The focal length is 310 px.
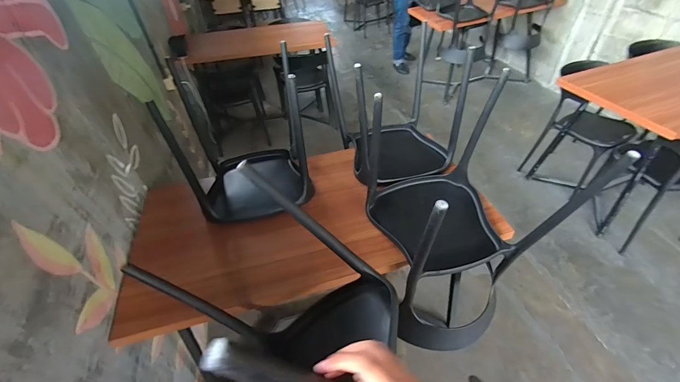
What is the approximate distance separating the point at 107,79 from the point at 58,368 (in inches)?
38.95

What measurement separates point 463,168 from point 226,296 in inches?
34.25

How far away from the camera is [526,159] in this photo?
2314mm

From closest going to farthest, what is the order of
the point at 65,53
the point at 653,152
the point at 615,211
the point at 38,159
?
the point at 38,159 → the point at 65,53 → the point at 653,152 → the point at 615,211

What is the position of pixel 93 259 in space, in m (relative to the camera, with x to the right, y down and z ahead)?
(-0.669, 0.185, 0.844)

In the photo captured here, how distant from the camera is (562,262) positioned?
177.3cm

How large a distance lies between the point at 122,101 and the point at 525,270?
213.5 centimetres

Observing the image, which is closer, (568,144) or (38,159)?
(38,159)

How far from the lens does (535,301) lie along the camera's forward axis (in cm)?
165.2

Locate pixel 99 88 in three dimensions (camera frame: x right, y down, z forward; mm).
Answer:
(-867, -368, 1120)

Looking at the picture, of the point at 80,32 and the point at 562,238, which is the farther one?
the point at 562,238

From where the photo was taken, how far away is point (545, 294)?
5.376 ft

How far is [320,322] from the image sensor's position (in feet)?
2.644

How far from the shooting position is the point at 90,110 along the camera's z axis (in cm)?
101.9

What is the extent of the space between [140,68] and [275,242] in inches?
52.55

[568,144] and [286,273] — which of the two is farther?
[568,144]

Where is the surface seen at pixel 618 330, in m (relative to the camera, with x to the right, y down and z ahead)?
(1.336, 0.667, 1.490)

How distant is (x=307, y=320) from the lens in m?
0.831

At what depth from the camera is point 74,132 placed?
947 mm

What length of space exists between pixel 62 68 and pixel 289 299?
0.970 metres

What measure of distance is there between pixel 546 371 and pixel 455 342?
720mm

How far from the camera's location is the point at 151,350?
1003 millimetres

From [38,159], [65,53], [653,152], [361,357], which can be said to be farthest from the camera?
[653,152]
